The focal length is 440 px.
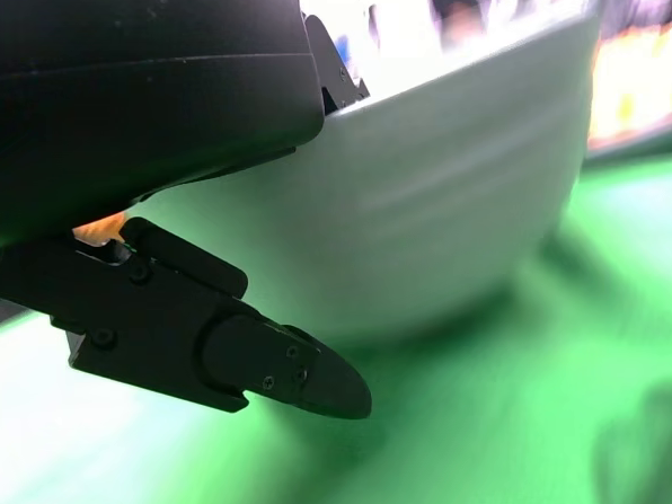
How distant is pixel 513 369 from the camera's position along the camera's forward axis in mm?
156

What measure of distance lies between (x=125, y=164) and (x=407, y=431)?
0.119m

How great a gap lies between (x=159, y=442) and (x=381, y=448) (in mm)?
95

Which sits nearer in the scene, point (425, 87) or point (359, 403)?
point (425, 87)

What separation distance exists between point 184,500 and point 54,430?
0.118 m

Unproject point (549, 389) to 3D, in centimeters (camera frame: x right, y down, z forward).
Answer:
(6.9, 4.5, 14.2)

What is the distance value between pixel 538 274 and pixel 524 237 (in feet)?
0.108

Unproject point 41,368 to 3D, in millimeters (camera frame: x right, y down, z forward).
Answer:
(-209, 82, 308)

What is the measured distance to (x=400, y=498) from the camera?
0.121 m

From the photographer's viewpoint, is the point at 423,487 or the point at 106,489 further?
the point at 106,489

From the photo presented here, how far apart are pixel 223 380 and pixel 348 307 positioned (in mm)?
60

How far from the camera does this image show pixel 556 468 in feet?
0.382

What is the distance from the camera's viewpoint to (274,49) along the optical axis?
0.291 feet

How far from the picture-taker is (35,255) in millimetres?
83

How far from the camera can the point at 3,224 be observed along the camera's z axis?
64 millimetres

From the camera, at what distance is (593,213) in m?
0.227

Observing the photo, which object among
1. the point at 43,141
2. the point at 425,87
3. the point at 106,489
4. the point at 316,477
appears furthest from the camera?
the point at 106,489

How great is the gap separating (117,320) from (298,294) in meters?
0.064

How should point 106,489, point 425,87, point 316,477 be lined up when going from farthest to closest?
point 106,489 → point 316,477 → point 425,87

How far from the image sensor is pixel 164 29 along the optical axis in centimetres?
7.3

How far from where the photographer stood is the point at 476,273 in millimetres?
170

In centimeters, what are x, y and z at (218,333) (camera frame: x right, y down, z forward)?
(-2.8, 1.9, 10.5)
